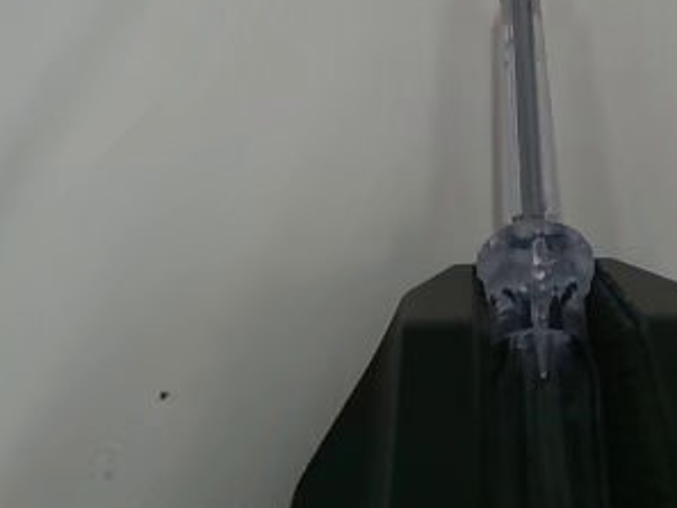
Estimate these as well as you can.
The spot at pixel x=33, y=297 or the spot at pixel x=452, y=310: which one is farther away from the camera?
the spot at pixel x=33, y=297
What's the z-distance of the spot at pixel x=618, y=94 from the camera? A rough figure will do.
11 cm
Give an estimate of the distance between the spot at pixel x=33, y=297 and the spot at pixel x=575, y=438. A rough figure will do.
6 cm
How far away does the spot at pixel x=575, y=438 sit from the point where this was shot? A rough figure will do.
8 cm
